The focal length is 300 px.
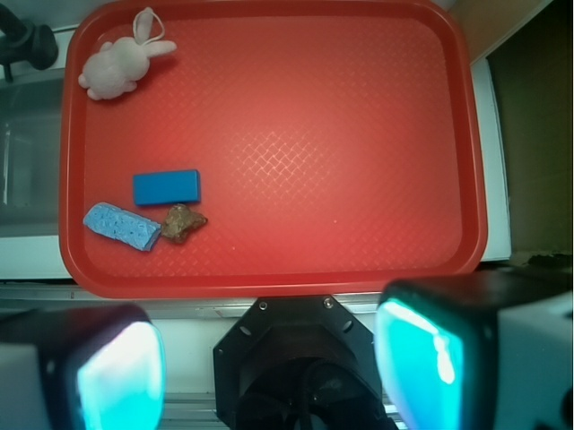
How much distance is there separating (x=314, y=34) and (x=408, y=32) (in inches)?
4.16

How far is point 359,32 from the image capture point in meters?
0.310

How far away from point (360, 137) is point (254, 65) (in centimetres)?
13.4

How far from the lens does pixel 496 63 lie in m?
0.301

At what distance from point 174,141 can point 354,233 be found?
0.204 m

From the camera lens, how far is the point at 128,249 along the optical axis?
28.8 cm

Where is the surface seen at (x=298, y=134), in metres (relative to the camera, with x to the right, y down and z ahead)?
(0.026, -0.086, 0.302)

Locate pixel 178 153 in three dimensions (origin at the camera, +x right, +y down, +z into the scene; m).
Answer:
(-0.096, -0.066, 0.297)

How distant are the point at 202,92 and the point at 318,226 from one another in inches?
7.18

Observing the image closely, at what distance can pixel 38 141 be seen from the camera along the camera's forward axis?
30.2 centimetres

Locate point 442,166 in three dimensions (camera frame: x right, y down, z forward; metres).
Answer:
(0.176, -0.055, 0.300)

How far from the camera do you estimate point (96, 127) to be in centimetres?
29.8

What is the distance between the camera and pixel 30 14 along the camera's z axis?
11.37 inches

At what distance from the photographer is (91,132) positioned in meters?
0.297

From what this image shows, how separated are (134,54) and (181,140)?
0.314 feet

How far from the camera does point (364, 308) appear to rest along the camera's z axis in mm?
286

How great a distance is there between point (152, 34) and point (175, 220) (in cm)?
20.5

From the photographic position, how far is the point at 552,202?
255 mm
